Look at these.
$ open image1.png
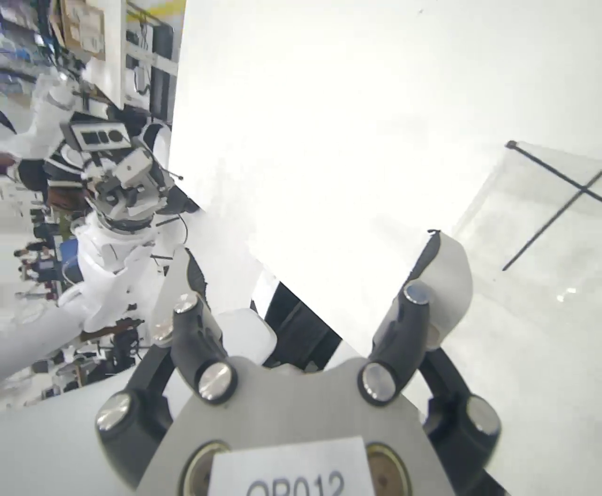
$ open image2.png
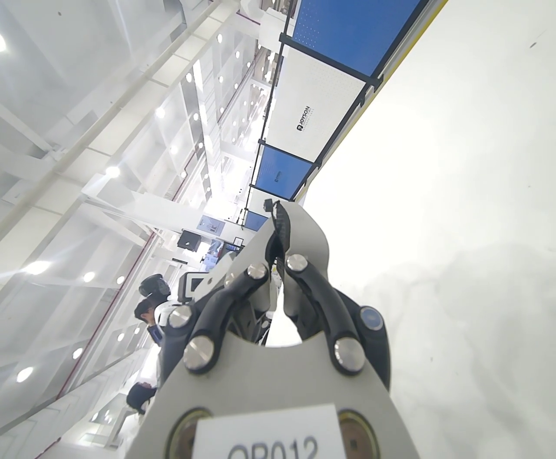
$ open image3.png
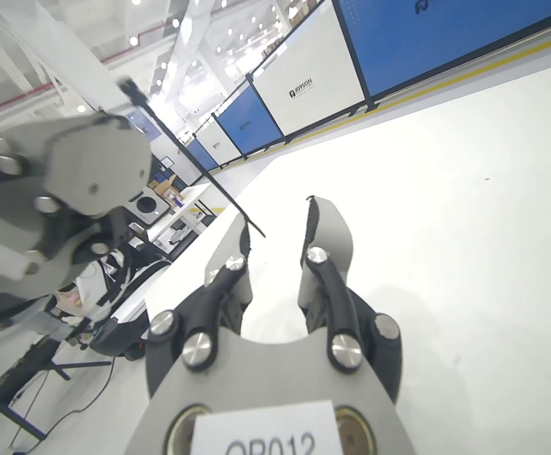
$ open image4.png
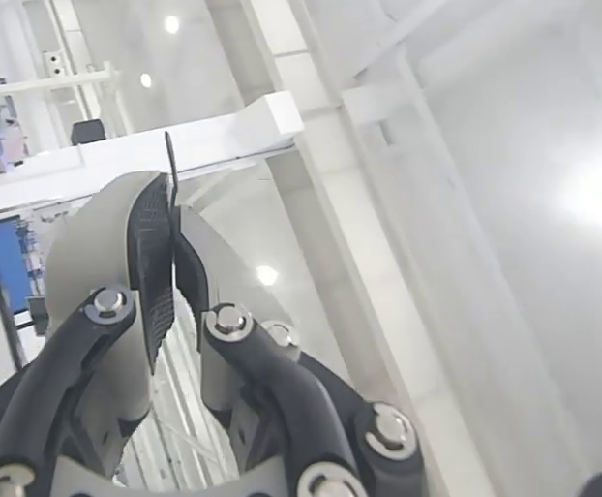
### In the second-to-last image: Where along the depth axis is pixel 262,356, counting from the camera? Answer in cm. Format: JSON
{"estimate_cm": 5.7}

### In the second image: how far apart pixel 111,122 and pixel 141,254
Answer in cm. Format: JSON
{"estimate_cm": 289.6}

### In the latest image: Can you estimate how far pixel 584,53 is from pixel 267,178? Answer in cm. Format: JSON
{"estimate_cm": 215.8}

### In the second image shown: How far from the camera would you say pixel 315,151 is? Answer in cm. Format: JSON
{"estimate_cm": 257.1}

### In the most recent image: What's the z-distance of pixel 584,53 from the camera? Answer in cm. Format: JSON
{"estimate_cm": 261.1}

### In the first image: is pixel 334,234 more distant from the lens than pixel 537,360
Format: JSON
{"estimate": true}

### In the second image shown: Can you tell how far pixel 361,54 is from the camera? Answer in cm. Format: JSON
{"estimate_cm": 162.3}

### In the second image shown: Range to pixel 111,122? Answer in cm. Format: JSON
{"estimate_cm": 318.9}

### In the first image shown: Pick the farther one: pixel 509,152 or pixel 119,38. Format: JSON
{"estimate": "pixel 119,38"}

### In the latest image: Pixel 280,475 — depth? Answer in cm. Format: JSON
{"estimate_cm": 7.0}

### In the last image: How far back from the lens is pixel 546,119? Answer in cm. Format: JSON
{"estimate_cm": 285.0}

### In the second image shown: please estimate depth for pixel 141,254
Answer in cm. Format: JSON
{"estimate_cm": 459.8}

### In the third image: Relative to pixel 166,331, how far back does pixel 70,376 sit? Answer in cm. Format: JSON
{"estimate_cm": 177.9}

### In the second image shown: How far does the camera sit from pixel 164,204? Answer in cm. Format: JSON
{"estimate_cm": 383.8}

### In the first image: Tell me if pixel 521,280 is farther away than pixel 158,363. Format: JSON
{"estimate": true}

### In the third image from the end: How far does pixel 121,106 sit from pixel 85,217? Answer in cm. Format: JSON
{"estimate_cm": 209.7}

